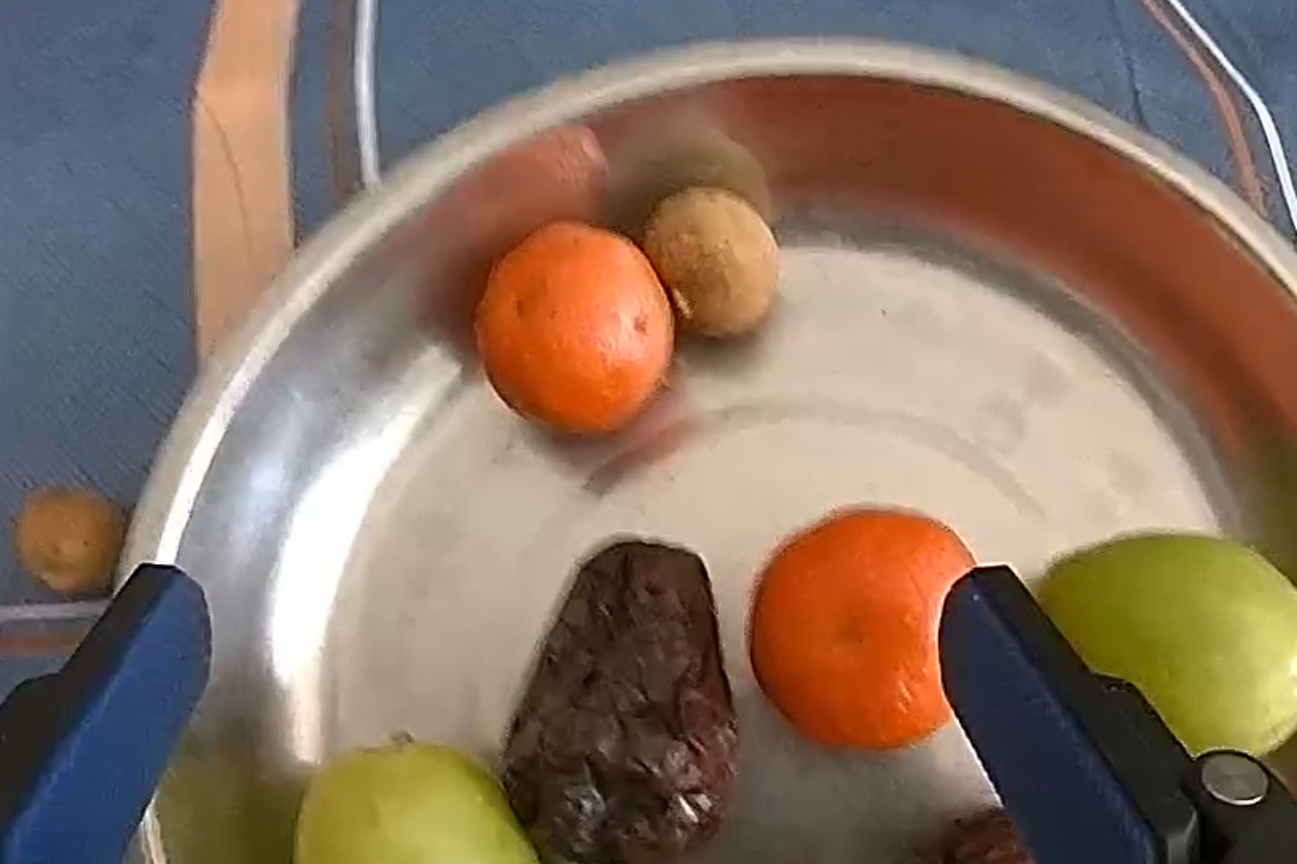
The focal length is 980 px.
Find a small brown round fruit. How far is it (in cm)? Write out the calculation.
Pixel: (709, 244)
Opposite edges: (683, 191), (752, 328)
Size in the image = sqrt((752 - 683)^2 + (328 - 191)^2) = 153 px
Physical size: about 2.8 cm
Distance = focal length * physical size / size in the image = 980 * 2.8 / 153 = 17.9 cm
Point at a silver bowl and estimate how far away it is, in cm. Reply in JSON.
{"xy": [1036, 330], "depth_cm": 17.4}
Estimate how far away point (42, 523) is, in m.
0.18
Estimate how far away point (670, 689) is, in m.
0.14
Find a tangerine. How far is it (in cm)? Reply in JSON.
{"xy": [851, 596], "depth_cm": 13.4}
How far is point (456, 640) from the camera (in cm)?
17.4
